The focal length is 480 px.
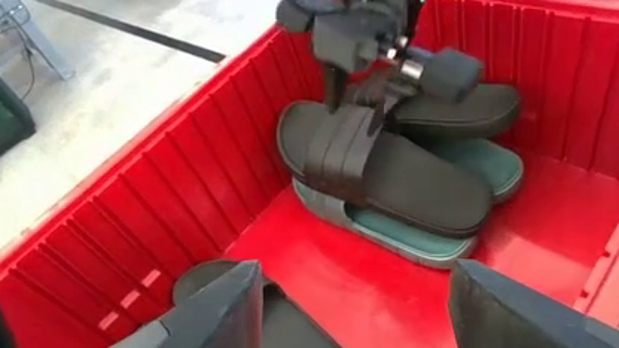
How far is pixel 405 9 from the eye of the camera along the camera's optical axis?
15.56 inches

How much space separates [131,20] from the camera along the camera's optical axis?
3.22 metres

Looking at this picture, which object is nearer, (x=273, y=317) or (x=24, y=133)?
(x=273, y=317)

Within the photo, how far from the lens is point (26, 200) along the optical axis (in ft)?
7.39

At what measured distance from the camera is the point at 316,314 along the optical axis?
0.53m

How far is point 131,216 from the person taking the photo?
1.629 feet

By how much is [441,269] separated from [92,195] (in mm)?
366

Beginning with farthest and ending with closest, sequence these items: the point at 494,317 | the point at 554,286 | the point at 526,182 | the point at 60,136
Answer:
the point at 60,136, the point at 526,182, the point at 554,286, the point at 494,317

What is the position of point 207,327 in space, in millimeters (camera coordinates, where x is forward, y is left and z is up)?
(69, 15, -22)

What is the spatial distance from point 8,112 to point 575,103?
275.5 centimetres

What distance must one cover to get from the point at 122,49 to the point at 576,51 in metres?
2.95

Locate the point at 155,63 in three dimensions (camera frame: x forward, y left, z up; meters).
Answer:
(2.763, 0.870, 0.624)

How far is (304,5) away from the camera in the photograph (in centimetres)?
42.9

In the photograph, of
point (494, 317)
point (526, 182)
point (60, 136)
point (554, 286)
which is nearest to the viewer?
point (494, 317)

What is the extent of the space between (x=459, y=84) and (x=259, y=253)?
328mm

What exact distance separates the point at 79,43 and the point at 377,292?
10.661 ft

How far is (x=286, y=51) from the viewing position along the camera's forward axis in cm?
57.9

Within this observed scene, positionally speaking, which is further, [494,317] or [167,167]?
[167,167]

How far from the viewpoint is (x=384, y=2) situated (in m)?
0.39

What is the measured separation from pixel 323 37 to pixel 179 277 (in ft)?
1.10

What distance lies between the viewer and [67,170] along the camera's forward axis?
7.605 feet

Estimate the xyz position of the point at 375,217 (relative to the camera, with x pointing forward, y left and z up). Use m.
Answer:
(0.551, -0.076, -0.051)
